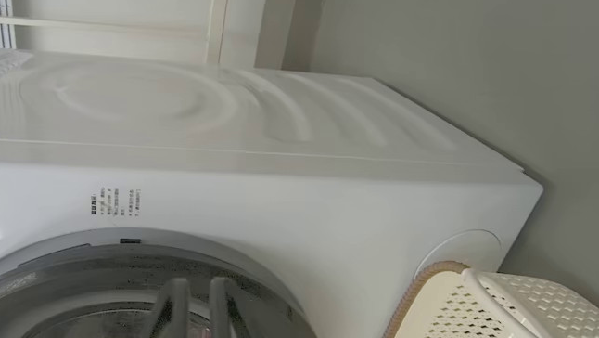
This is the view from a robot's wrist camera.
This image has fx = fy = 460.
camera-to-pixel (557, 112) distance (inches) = 22.8
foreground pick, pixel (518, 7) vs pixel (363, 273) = pixel (363, 273)
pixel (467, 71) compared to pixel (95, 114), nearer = pixel (95, 114)
